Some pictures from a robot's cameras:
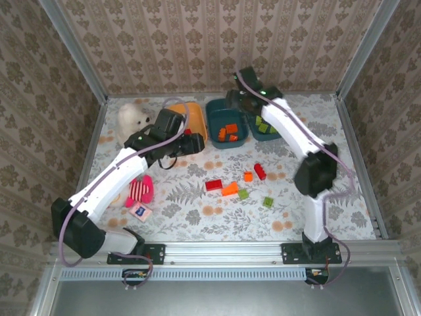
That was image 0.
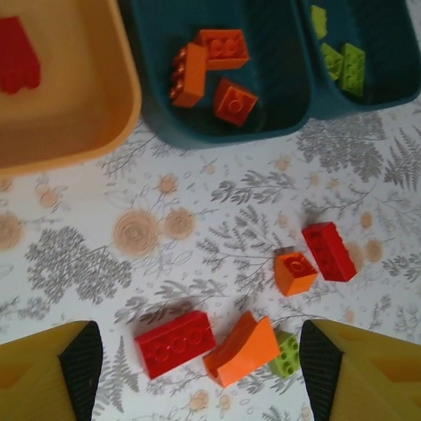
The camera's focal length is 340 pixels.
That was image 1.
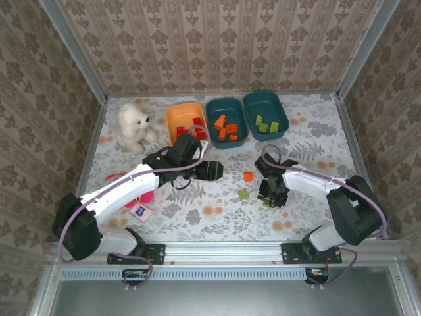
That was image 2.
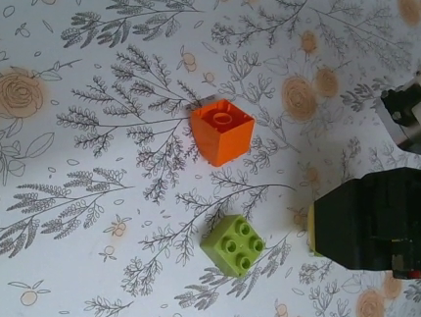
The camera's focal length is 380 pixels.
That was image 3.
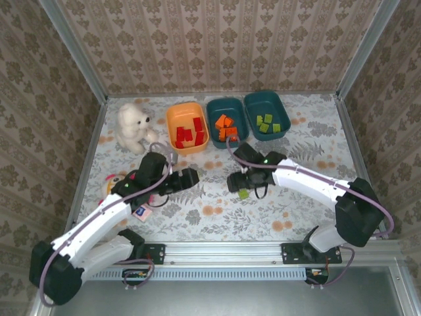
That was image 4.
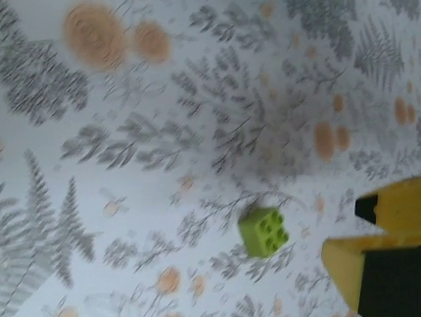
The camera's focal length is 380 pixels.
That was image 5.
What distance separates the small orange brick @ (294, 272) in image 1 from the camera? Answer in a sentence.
The small orange brick @ (294, 272) in image 1 has a depth from the camera of 33.9 cm.
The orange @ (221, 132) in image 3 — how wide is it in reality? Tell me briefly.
The width of the orange @ (221, 132) in image 3 is 4.3 cm.
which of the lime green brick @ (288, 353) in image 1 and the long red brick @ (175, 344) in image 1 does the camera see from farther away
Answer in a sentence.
Looking at the lime green brick @ (288, 353) in image 1 and the long red brick @ (175, 344) in image 1, the one further back is the lime green brick.
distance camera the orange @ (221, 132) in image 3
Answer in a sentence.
The z-distance from the camera to the orange @ (221, 132) in image 3 is 24.6 cm.
